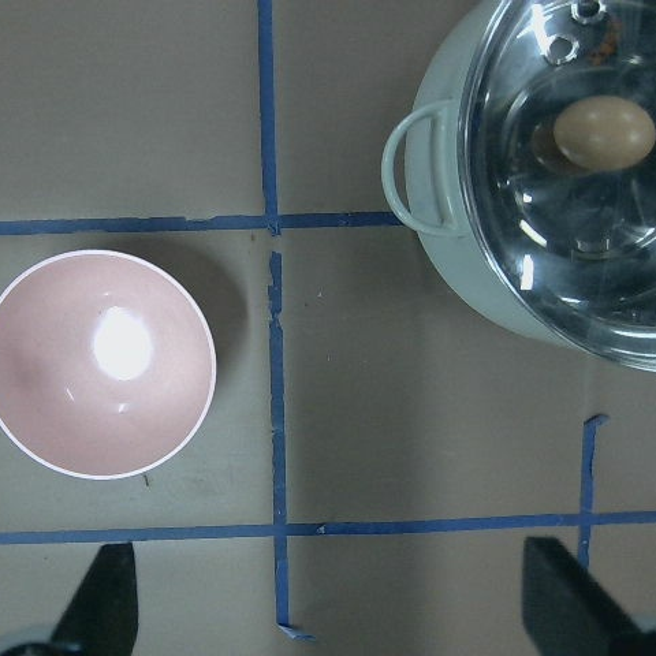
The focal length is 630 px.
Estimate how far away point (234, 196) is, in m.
0.456
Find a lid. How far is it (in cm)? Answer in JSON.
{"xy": [582, 149], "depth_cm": 30.0}
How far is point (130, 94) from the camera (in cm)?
44.4
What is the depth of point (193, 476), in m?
0.488
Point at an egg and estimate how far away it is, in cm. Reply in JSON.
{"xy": [604, 133], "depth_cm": 29.3}
